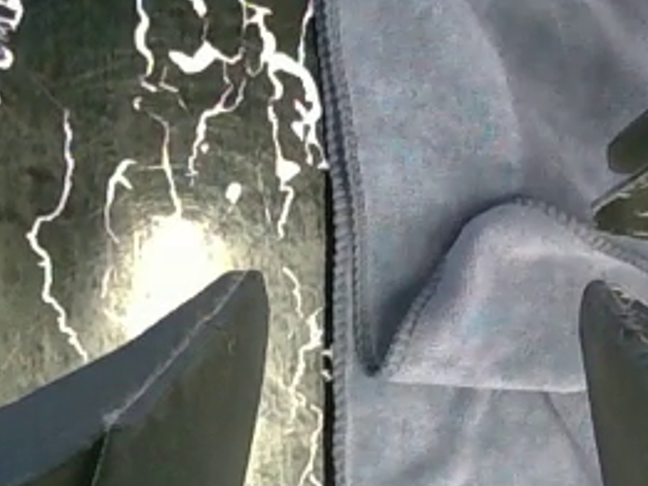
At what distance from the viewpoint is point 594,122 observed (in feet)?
1.289

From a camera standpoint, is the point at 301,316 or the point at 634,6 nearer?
the point at 301,316

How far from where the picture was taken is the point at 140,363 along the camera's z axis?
10.6cm

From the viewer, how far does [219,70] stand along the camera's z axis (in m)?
0.341

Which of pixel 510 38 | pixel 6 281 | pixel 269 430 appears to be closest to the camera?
pixel 6 281

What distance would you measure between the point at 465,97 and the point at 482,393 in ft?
0.381

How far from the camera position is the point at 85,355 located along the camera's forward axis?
1.088 ft

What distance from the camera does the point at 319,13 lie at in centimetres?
34.9

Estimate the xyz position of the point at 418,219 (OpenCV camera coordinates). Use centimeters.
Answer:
(3.6, -0.9, 36.5)

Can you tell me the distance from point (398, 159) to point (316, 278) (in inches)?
2.11

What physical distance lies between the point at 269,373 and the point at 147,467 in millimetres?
260

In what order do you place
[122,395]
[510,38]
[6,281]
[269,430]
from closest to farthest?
[122,395] → [6,281] → [269,430] → [510,38]

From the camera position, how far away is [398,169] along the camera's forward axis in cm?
36.2

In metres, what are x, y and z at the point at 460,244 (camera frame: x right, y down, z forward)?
(0.051, 0.000, 0.359)

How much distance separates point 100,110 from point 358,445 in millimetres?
152

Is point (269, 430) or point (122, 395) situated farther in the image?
point (269, 430)

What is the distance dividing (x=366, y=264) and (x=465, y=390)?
68 millimetres

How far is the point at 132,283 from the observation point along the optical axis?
33.5cm

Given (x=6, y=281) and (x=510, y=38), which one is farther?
(x=510, y=38)

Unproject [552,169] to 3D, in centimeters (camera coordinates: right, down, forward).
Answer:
(9.3, -3.0, 38.7)

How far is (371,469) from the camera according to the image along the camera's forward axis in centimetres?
36.7

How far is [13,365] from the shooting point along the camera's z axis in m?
0.324

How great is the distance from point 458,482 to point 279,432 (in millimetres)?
76
